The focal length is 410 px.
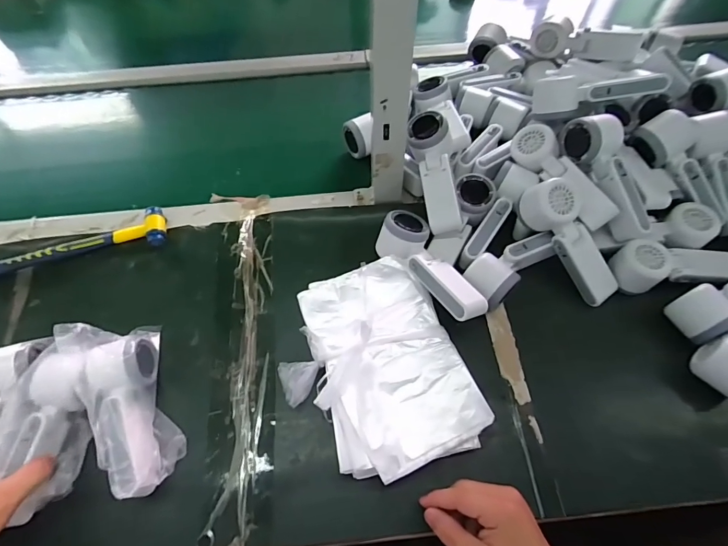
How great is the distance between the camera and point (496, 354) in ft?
1.640

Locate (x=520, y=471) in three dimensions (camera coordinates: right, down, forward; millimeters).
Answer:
(167, 212, 440)

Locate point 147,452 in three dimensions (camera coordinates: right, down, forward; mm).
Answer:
(-220, 181, 418)

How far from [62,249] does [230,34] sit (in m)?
0.794

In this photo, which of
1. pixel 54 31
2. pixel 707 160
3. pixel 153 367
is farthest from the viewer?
pixel 54 31

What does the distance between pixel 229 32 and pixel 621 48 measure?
91.2 centimetres

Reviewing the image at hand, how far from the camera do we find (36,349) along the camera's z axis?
1.502 feet

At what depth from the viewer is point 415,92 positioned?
66.5 centimetres

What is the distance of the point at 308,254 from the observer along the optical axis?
0.557 m

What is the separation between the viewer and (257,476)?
43.6 cm

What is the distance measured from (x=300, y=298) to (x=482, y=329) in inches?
9.05

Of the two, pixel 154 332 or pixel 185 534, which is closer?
pixel 185 534

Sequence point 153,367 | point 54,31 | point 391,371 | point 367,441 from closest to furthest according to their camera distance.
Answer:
point 367,441
point 391,371
point 153,367
point 54,31

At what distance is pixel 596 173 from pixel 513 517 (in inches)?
16.28

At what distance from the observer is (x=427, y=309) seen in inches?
18.74

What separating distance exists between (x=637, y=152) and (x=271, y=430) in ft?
1.926

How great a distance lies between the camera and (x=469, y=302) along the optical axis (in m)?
0.456

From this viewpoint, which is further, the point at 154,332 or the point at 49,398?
the point at 154,332

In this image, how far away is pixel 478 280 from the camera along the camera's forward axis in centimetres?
49.5

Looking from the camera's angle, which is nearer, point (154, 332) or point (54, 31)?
point (154, 332)

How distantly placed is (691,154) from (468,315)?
1.259ft

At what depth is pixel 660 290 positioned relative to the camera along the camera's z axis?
1.647 feet

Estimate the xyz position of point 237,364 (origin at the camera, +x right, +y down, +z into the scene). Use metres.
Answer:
(-0.153, 0.111, 0.497)
